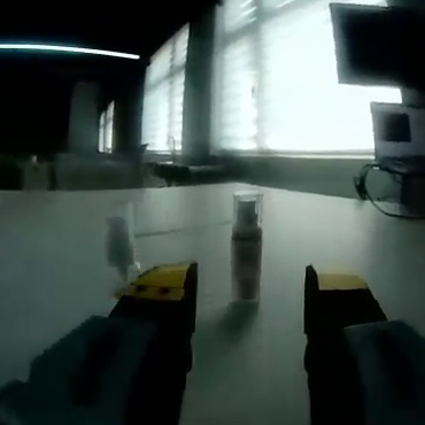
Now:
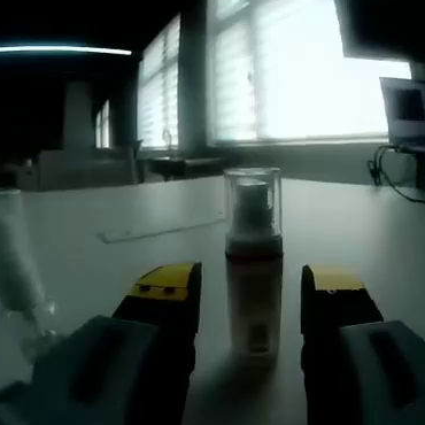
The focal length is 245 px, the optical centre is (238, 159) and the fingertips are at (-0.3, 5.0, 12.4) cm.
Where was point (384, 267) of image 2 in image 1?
[365, 273]
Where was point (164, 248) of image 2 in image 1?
[166, 248]
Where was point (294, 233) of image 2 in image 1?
[284, 237]
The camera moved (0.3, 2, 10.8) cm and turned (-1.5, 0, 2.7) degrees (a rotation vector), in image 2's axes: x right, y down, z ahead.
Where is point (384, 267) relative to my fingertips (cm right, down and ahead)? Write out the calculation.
Match in image 1: (365, 273)
Lens distortion: too large to triangulate
Depth: about 21.4 cm
Right of the camera: about 16.0 cm
Down from the camera: about 11.8 cm
From the fingertips = (right, down, depth) - fingertips = (16.0, 11.8, 21.4) - (-0.3, 5.0, 12.4) = (16.3, 6.8, 9.0) cm
Between the fingers? no
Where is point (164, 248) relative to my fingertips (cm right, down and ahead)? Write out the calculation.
Match in image 1: (166, 248)
Lens distortion: too large to triangulate
Depth: about 31.3 cm
Right of the camera: about -10.3 cm
Down from the camera: about 12.3 cm
From the fingertips = (right, down, depth) - fingertips = (-10.3, 12.3, 31.3) - (-0.3, 5.0, 12.4) = (-10.0, 7.3, 18.9) cm
Between the fingers? no
